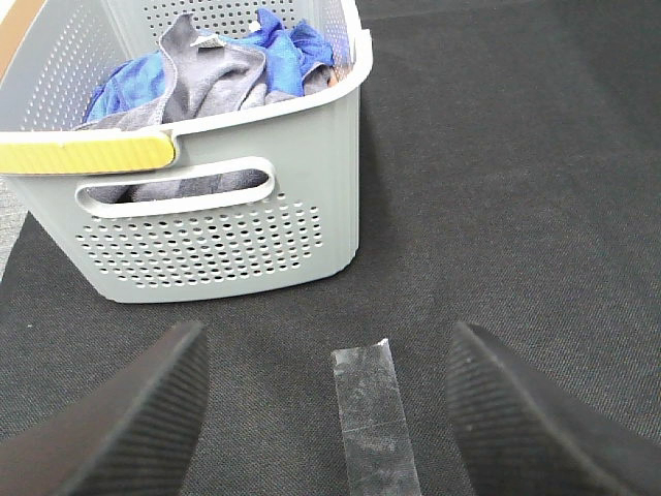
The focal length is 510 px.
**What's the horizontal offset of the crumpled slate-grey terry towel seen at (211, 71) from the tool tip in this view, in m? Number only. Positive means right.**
-0.101

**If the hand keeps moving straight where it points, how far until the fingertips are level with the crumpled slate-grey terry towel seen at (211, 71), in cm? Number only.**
38.2

